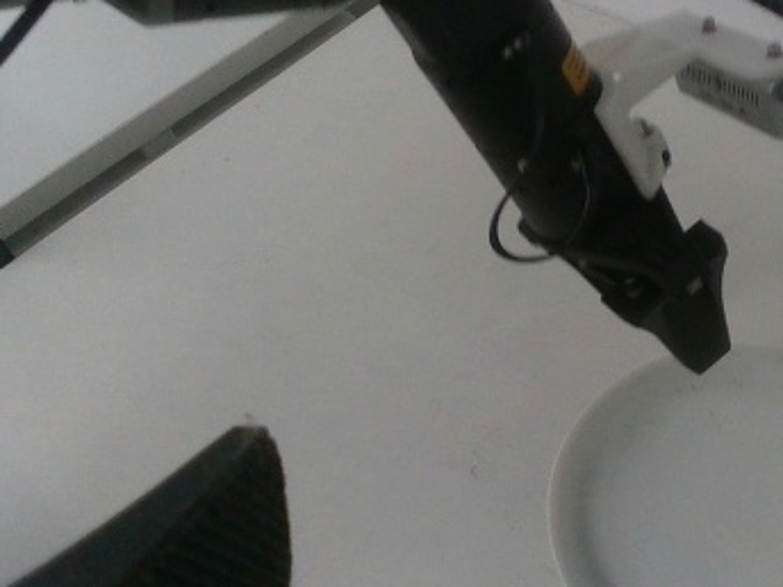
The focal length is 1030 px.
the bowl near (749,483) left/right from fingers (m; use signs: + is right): +0.094
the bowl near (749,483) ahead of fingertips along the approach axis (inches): 13.3
